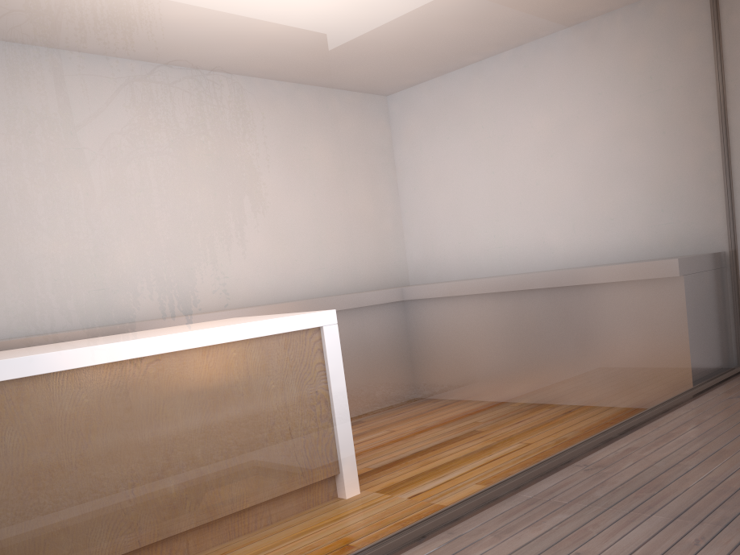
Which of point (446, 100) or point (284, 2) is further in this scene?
point (446, 100)

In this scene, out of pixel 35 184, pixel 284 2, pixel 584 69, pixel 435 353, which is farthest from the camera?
pixel 584 69

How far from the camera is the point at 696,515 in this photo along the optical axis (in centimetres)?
186

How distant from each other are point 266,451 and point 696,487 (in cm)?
138

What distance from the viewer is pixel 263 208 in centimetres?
200

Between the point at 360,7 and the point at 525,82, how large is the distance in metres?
0.77

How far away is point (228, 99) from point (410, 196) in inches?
24.3

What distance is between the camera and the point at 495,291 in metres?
2.51

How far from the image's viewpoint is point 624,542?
1794 mm

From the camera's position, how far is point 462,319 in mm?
2400

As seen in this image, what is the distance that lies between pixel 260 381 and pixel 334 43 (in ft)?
3.31

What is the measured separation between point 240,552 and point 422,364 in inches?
30.0

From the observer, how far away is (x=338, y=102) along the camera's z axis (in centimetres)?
217

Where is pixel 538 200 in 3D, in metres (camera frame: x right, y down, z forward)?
(0.66, -0.32, 2.70)

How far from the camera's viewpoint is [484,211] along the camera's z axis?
2.51 m

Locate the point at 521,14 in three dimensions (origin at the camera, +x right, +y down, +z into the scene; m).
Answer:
(0.57, -1.05, 2.71)

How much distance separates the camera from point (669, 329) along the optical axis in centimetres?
328

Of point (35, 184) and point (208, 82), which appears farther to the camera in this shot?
point (208, 82)

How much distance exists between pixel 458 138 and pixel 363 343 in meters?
0.82

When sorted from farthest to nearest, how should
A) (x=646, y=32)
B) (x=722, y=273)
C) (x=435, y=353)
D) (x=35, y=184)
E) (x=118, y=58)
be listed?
(x=722, y=273) → (x=646, y=32) → (x=435, y=353) → (x=118, y=58) → (x=35, y=184)

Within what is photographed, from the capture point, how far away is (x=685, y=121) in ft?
11.5

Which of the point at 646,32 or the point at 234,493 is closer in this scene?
the point at 234,493

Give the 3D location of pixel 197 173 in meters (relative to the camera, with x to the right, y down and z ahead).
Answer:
(-0.41, -0.25, 1.90)
